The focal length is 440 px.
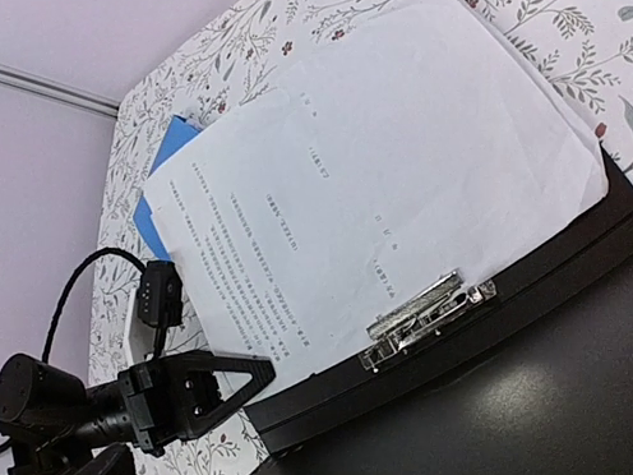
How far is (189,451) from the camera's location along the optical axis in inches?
17.38

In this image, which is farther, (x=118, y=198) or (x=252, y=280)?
(x=118, y=198)

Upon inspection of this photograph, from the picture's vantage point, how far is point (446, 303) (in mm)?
251

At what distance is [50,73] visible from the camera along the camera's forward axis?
695 millimetres

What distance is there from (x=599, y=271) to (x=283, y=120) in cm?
23.7

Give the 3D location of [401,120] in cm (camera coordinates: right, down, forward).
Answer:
(5.7, -7.8, 28.0)

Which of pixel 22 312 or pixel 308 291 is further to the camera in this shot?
pixel 22 312

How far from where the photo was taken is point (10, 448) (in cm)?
29.2

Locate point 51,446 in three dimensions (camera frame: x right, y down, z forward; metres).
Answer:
(-0.225, 0.179, 0.294)

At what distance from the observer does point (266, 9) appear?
0.48 metres

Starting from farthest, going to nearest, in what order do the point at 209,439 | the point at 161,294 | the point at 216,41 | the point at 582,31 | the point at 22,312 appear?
the point at 22,312, the point at 216,41, the point at 209,439, the point at 161,294, the point at 582,31

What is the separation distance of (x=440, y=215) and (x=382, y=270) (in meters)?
0.05

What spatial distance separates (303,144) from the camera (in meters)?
0.31

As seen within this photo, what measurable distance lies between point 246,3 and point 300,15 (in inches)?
5.36

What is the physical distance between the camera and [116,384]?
0.32 metres

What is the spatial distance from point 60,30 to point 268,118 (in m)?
0.54

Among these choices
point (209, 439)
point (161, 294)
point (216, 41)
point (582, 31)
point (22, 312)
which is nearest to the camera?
point (582, 31)

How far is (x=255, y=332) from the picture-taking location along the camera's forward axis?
0.31 m

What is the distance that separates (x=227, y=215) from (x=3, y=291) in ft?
1.94

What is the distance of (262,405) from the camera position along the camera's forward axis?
0.32m

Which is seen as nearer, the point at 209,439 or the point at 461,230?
the point at 461,230

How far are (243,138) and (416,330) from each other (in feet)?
0.62

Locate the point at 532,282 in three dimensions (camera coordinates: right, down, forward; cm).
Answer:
(12.4, 2.5, 22.8)
